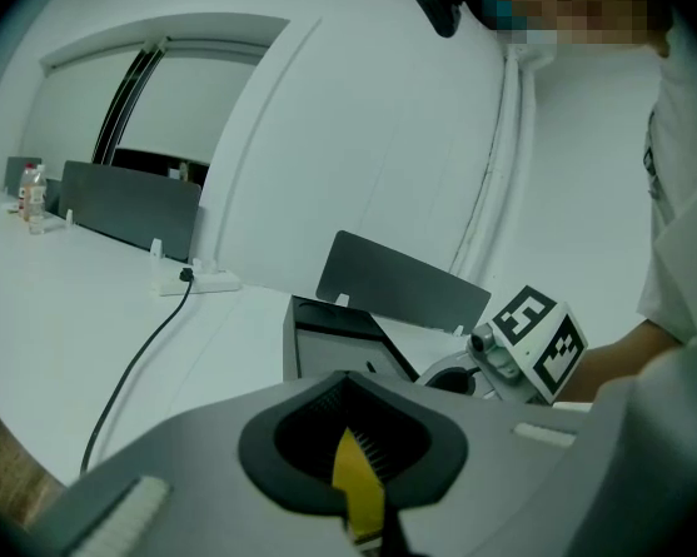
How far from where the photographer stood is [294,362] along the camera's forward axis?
226mm

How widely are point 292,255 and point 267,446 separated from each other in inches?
25.98

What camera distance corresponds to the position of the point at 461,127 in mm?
659

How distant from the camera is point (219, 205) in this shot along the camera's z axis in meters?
0.529

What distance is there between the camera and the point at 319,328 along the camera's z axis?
337 mm

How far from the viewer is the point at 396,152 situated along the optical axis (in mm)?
639

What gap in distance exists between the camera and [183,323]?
282mm

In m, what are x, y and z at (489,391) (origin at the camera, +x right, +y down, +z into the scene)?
(0.127, 0.101, 0.132)

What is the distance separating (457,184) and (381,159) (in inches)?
14.98

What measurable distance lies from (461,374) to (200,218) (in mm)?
770

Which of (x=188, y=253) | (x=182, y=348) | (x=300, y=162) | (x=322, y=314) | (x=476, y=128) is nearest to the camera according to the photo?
(x=182, y=348)

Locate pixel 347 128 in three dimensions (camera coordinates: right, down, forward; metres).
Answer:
(-0.002, -0.543, 0.576)

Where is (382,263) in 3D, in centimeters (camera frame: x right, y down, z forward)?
(11.3, -5.0, 62.1)

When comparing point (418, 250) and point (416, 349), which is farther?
point (418, 250)

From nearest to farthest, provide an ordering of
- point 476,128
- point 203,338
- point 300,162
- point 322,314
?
point 203,338, point 322,314, point 300,162, point 476,128

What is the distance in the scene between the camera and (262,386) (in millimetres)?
245

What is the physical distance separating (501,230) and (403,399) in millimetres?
1103

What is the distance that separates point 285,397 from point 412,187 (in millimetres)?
801

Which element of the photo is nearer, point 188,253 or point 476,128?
point 188,253

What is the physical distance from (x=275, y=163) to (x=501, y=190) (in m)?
0.966

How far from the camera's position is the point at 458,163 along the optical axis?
0.707 m

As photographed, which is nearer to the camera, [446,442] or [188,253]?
[446,442]

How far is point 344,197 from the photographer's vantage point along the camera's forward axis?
0.648 m
